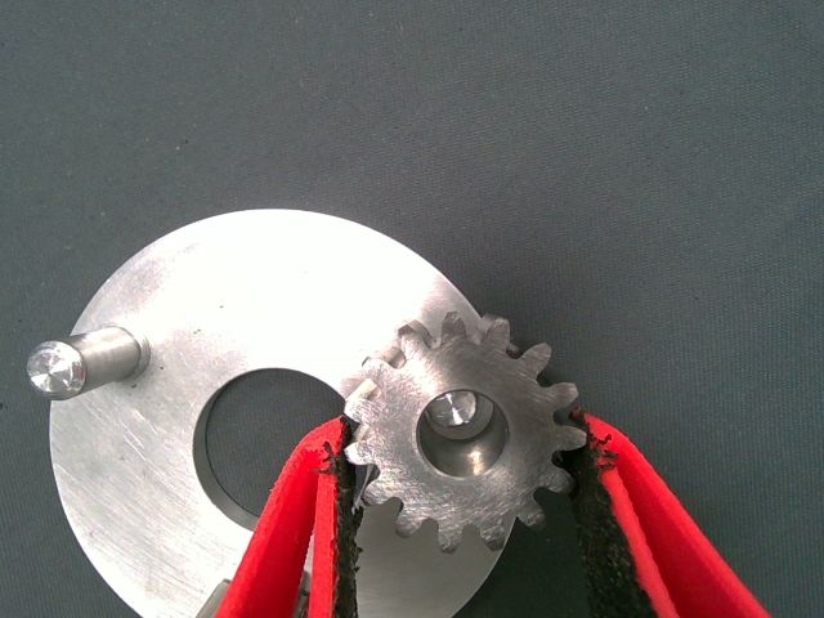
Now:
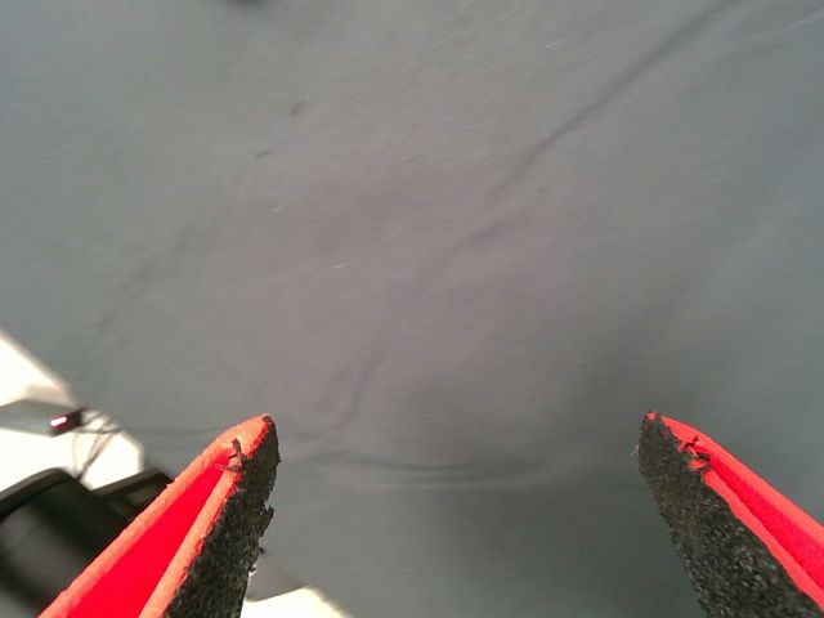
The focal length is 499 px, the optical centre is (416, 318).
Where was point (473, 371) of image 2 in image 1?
out of view
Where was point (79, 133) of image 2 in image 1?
out of view
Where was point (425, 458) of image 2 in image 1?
out of view
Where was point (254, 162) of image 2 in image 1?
out of view
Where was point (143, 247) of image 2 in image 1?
out of view
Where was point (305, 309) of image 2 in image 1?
out of view
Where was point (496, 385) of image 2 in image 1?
out of view
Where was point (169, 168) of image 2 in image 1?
out of view
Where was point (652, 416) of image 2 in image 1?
on the gripper
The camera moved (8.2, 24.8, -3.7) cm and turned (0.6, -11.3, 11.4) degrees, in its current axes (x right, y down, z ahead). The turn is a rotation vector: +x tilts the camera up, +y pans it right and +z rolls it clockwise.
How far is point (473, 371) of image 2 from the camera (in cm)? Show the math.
In image 1: out of view, so can't triangulate
Estimated depth: about 19.5 cm
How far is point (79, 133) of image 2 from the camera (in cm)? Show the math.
In image 1: out of view, so can't triangulate
Estimated depth: about 21.7 cm
